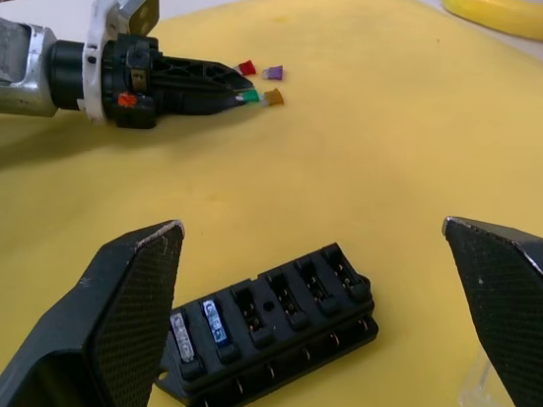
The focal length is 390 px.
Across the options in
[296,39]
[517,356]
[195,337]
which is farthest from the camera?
[296,39]

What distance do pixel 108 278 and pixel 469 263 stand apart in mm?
80

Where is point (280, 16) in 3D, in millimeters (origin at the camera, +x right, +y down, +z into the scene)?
(10, -219, 449)

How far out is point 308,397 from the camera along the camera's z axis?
17.8cm

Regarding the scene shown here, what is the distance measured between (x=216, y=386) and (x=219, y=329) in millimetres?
23

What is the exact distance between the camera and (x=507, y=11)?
17.71 inches

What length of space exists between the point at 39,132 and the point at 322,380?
0.280 meters

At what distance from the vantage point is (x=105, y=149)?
0.293 m

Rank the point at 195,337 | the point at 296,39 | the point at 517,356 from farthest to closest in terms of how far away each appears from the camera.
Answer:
the point at 296,39, the point at 195,337, the point at 517,356

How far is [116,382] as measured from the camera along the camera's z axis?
2.56 inches

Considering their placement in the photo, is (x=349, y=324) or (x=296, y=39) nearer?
(x=349, y=324)

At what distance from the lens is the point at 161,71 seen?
285mm

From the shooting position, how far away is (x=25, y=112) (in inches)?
11.17

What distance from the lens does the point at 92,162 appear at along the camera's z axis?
28.4cm

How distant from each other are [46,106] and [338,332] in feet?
0.833

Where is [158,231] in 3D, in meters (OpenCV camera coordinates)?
(-0.026, 0.006, 0.089)

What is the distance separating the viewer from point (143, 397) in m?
0.076

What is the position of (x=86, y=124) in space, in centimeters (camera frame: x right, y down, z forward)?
(-14.9, -6.4, 31.4)

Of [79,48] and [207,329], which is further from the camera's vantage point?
[79,48]

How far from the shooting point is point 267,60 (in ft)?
1.244

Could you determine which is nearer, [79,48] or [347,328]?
[347,328]

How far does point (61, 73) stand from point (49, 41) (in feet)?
0.087

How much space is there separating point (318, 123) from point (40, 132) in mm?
220
